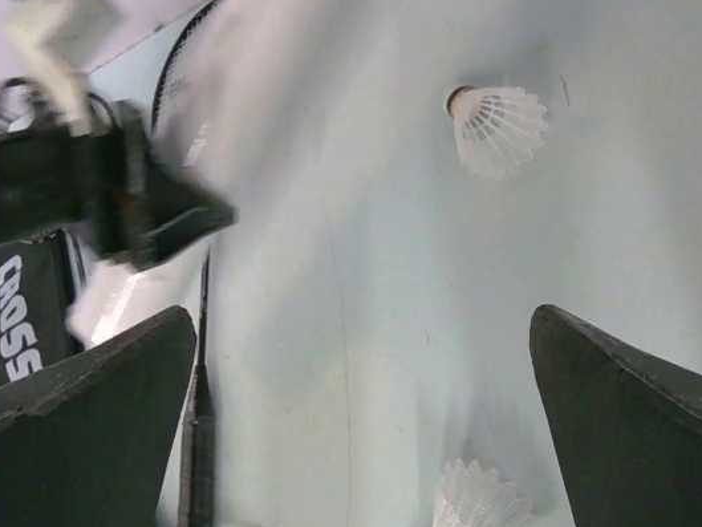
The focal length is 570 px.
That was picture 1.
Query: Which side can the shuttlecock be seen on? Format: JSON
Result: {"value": "right"}
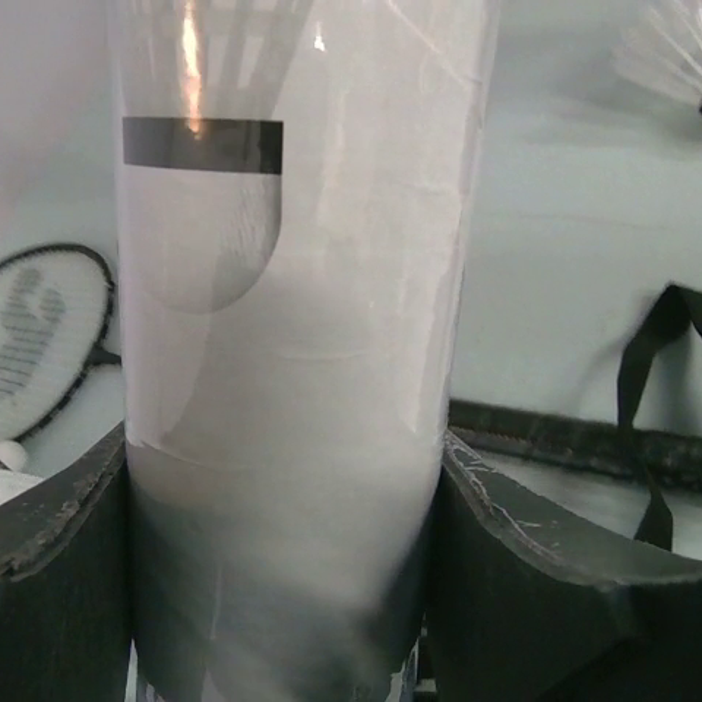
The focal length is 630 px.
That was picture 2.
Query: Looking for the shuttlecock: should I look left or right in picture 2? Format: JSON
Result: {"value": "left"}
